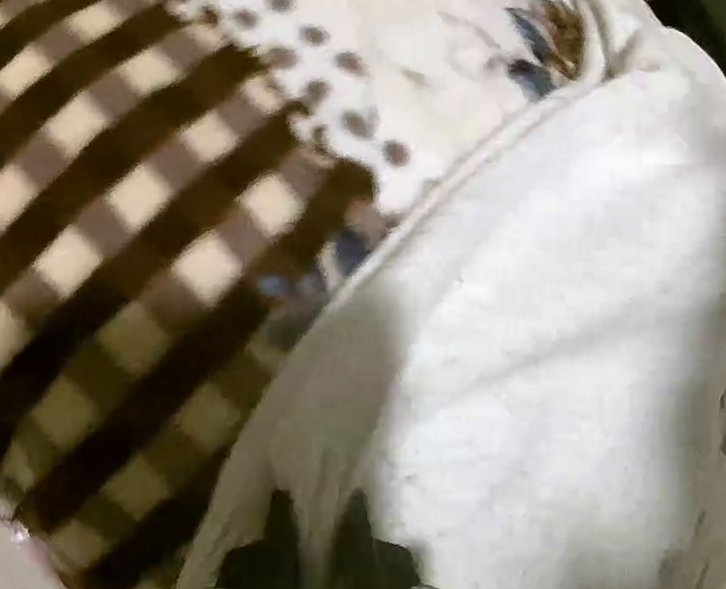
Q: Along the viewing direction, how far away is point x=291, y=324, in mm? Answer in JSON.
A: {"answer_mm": 142}
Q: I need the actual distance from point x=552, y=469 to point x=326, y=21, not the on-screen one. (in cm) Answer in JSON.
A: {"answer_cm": 18.4}
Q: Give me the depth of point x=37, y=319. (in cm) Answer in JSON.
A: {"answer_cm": 11.0}
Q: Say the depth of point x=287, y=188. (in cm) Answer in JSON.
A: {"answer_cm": 14.9}
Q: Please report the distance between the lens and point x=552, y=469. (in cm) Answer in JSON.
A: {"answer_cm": 15.4}
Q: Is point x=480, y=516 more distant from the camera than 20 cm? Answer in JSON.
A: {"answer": false}
